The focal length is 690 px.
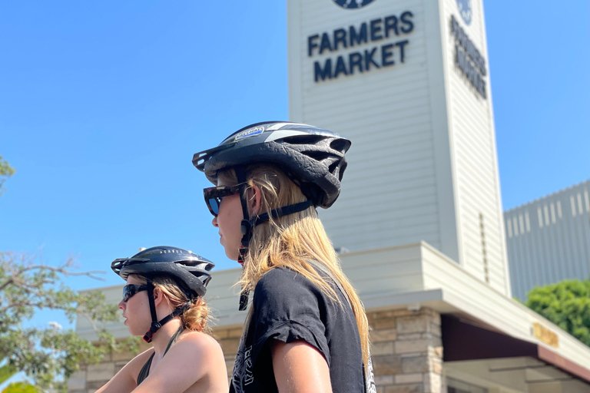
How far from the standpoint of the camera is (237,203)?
6.35 ft

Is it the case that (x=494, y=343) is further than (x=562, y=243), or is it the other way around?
(x=562, y=243)

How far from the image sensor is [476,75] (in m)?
18.0

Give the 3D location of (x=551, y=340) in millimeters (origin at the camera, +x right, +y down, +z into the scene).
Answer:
(5836, 3281, 15625)

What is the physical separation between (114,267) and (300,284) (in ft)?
6.80

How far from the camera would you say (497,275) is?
16812 mm

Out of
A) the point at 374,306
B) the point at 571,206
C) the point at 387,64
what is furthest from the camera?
the point at 571,206

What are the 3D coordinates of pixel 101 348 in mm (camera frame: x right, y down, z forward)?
(-3058, 2404, 10812)

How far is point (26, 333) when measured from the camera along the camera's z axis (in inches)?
412

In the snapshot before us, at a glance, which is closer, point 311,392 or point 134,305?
point 311,392

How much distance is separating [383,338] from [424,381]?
87cm

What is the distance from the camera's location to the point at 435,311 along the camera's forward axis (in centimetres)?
1079

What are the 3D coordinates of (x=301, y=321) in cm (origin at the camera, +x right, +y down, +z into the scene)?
(1, 28, 152)

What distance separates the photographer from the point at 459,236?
14.2m

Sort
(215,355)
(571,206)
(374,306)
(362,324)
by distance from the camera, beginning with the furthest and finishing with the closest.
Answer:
(571,206) > (374,306) > (215,355) > (362,324)

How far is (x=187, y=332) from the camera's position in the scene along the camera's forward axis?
2998mm

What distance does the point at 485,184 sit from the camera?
17031mm

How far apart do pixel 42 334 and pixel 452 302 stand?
6.26m

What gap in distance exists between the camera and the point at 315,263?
5.78ft

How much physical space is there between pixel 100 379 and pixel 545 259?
46.5 metres

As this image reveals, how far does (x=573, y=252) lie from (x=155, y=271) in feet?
173

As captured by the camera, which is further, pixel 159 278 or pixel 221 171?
pixel 159 278

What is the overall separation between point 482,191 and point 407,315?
23.1ft
